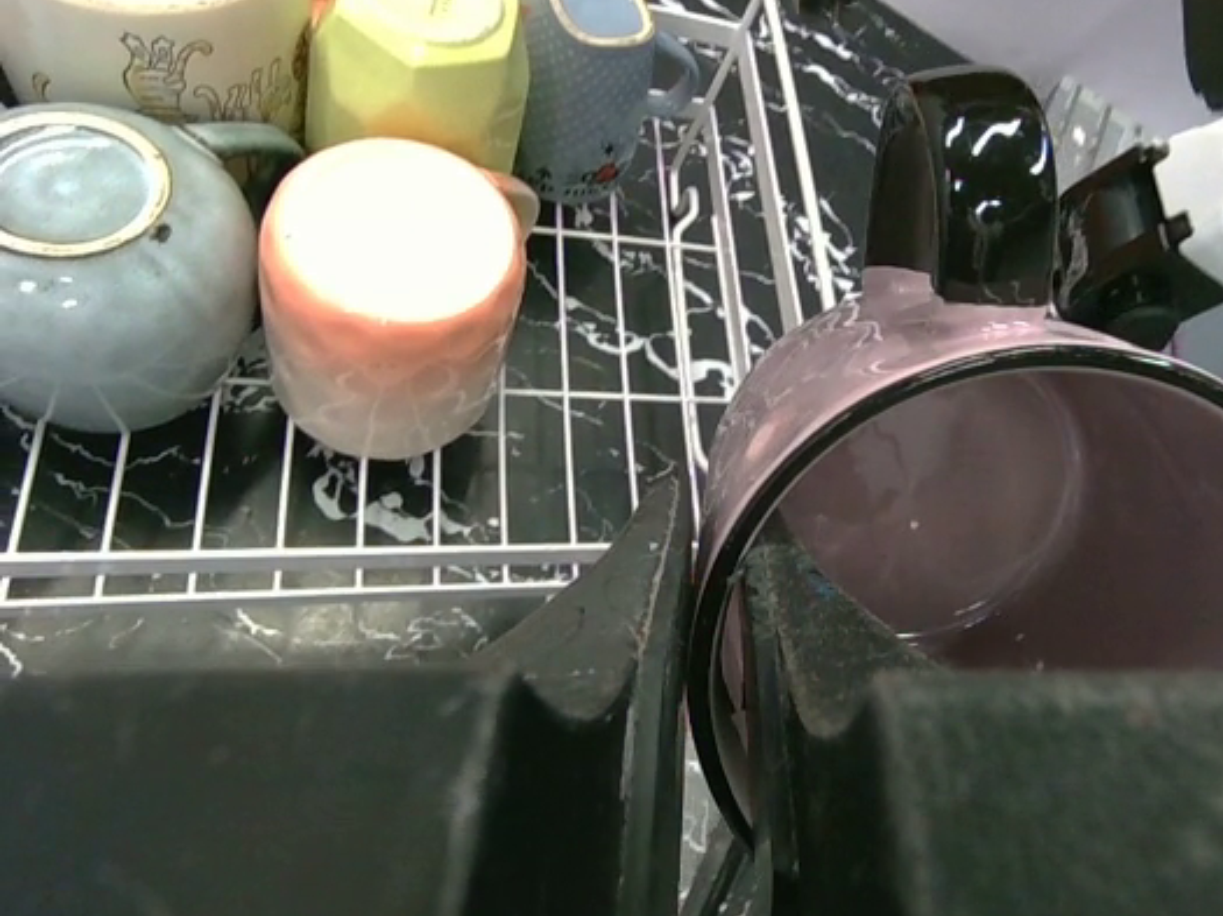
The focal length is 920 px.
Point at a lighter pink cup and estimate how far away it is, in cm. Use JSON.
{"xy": [390, 245], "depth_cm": 28.5}
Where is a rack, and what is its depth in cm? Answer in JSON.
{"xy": [215, 509], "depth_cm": 35.8}
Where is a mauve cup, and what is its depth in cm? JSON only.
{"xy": [1037, 492], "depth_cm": 16.4}
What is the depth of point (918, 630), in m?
0.17
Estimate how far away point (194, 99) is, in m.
0.30
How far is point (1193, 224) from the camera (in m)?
0.41
